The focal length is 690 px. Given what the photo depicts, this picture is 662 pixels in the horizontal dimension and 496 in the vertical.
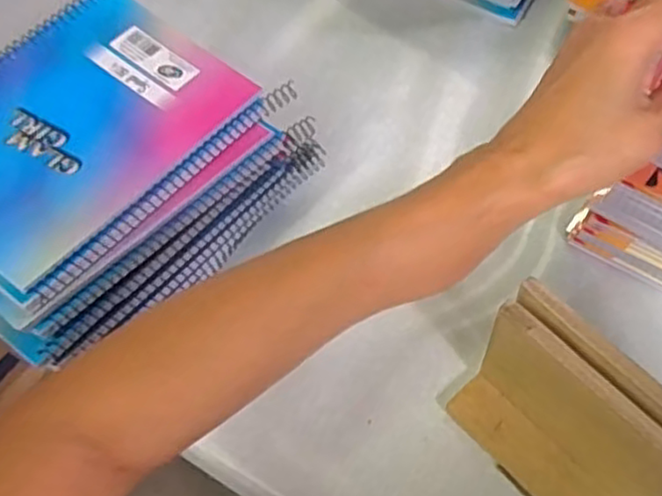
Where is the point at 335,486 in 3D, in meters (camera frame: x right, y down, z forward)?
(0.006, 0.156, 0.442)

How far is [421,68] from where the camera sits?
63.2 cm

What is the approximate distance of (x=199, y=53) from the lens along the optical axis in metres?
0.514

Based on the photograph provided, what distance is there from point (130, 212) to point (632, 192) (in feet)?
1.036

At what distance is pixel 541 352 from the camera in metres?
0.369

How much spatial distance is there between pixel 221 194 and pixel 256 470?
18.4 centimetres

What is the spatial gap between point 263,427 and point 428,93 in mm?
327

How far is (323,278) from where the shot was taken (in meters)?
0.303

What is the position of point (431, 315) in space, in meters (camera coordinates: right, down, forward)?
(0.076, 0.050, 0.497)

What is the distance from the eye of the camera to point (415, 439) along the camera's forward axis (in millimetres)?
453

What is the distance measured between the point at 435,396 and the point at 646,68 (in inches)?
10.59

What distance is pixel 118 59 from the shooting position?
0.510 meters

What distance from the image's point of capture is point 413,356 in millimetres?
483

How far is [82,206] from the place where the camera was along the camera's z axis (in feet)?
1.487

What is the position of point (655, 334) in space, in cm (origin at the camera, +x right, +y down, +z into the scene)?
(24.2, 6.4, 47.4)

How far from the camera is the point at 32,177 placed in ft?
1.534
